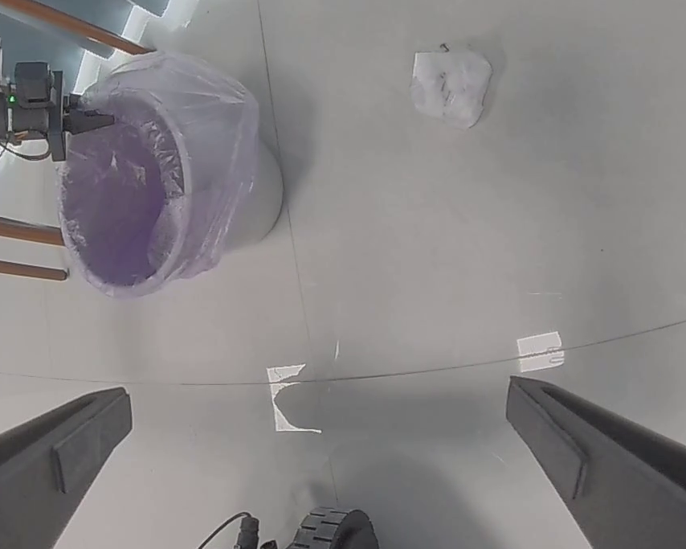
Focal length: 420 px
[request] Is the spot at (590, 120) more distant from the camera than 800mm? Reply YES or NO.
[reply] NO.
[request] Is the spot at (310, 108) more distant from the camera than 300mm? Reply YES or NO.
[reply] YES.
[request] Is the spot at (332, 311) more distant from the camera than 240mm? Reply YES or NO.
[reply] YES.
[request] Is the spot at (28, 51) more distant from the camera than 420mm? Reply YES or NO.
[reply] YES.
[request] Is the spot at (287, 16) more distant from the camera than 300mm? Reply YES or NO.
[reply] YES.
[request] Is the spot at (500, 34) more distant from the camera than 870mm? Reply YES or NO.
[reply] NO.
